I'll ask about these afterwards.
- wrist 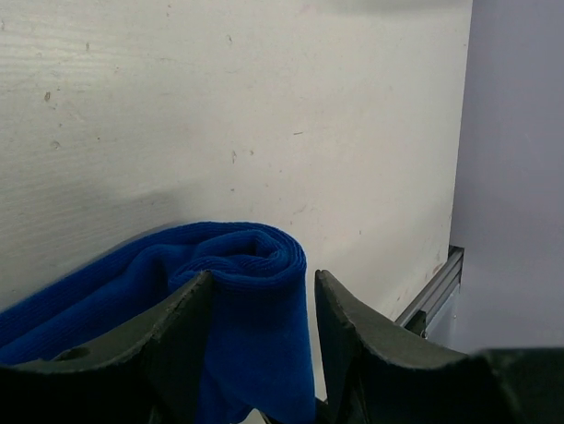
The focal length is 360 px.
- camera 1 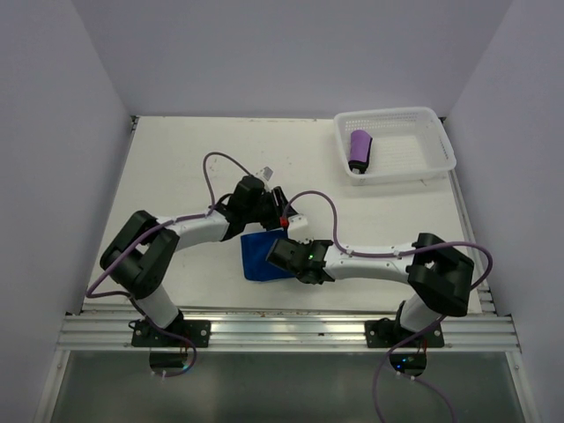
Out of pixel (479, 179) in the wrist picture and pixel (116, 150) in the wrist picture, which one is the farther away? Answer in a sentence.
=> Seen from the camera, of pixel (479, 179) in the wrist picture and pixel (116, 150) in the wrist picture the further one is pixel (479, 179) in the wrist picture.
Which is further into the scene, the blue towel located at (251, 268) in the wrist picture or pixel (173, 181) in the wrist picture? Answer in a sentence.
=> Depth comparison of the blue towel located at (251, 268) in the wrist picture and pixel (173, 181) in the wrist picture: the farther is pixel (173, 181) in the wrist picture.
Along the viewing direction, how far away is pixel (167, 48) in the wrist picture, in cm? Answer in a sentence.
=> The distance from the camera to pixel (167, 48) in the wrist picture is 17.5cm.
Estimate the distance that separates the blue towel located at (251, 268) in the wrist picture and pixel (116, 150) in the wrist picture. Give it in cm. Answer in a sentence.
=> A string stretched from the blue towel located at (251, 268) in the wrist picture to pixel (116, 150) in the wrist picture would measure 8.2cm.
